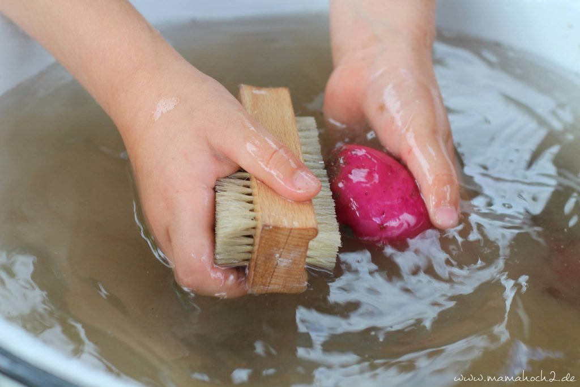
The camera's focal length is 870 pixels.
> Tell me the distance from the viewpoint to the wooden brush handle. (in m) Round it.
0.35 m
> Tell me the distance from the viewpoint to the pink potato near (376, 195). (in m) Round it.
0.39 m
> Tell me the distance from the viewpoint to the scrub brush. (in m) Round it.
0.35 m
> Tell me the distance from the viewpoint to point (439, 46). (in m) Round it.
0.56 m
